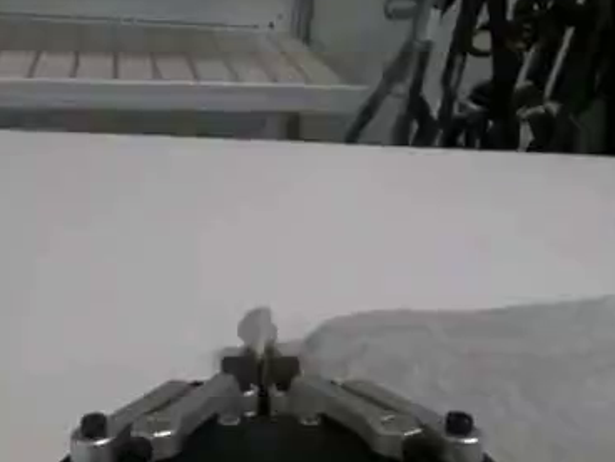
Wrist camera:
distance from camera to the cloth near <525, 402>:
25 centimetres
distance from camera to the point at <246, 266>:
30 centimetres
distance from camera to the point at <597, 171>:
51 centimetres
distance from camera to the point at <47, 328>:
23 centimetres
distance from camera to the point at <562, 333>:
29 centimetres
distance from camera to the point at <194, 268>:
29 centimetres
